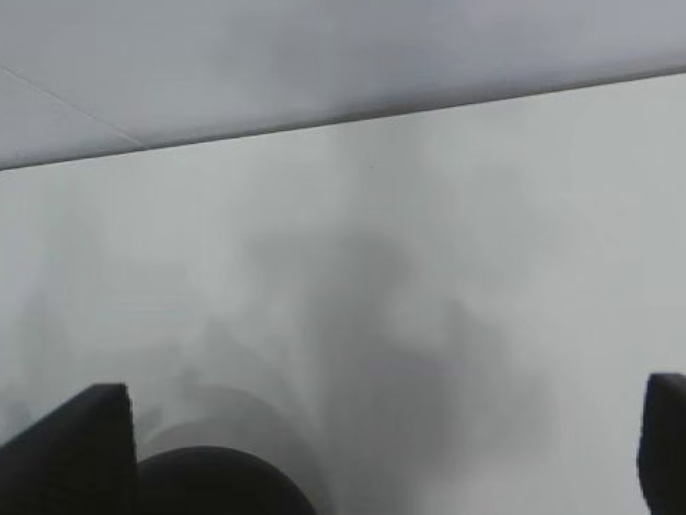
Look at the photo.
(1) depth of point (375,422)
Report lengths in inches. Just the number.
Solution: 15.4
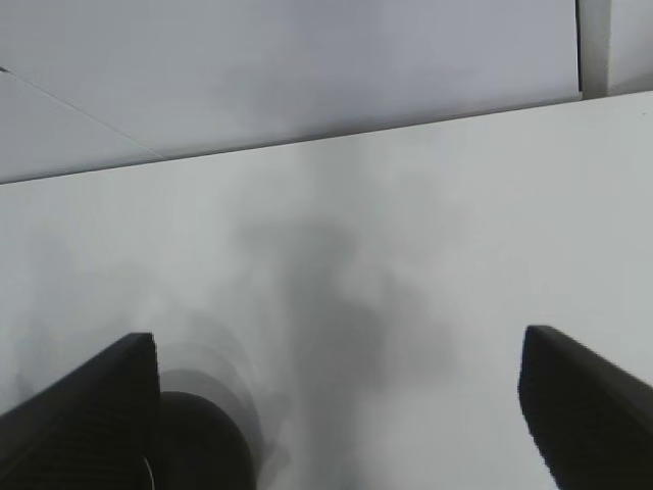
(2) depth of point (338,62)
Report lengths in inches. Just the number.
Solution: 15.3
